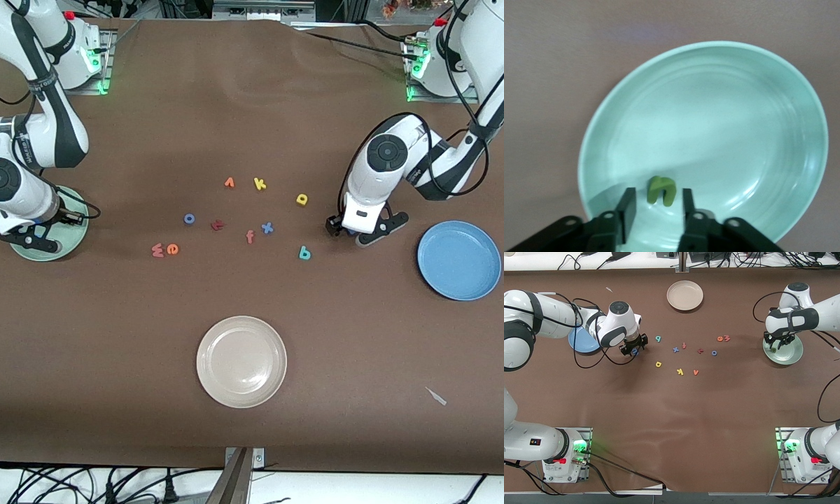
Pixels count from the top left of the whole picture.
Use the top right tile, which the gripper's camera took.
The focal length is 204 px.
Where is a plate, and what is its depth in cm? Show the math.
Position in the image: (724, 116)
Edge pixels: (579, 157), (827, 134)
Apparent span = √((827 - 579)² + (157 - 134)²) = 249 px
True span ≈ 18.9 cm
Distance = focal length · true span / apparent span = 204 · 18.9 / 249 = 15.5 cm
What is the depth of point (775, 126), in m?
0.17
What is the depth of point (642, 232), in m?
0.18
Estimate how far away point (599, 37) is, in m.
0.14
